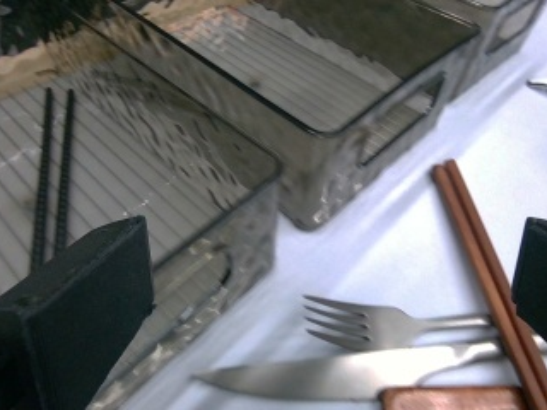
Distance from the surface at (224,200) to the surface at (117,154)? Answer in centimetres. Just about 8.9 cm.
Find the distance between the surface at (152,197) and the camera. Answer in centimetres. It's about 23.0 cm away.
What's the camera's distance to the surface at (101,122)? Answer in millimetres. Estimated at 271 mm.
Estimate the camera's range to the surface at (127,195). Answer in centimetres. 23.1 cm from the camera.
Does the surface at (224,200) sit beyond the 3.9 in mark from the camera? yes
